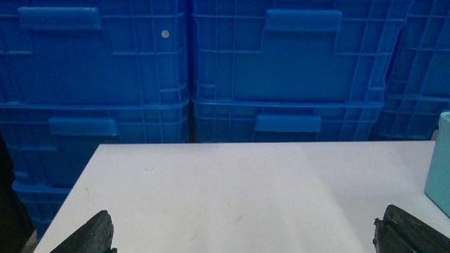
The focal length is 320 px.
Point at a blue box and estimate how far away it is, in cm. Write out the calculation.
Position in the image: (309, 40)
Endpoints: (194, 41), (395, 41)
Size in the image = 395 - 194 = 201 px
Physical size ≈ 30.0 cm
Depth = focal length × physical size / size in the image = 320 × 30.0 / 201 = 47.8 cm
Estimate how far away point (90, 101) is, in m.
0.478
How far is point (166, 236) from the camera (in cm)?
33.8
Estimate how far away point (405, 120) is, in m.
0.573
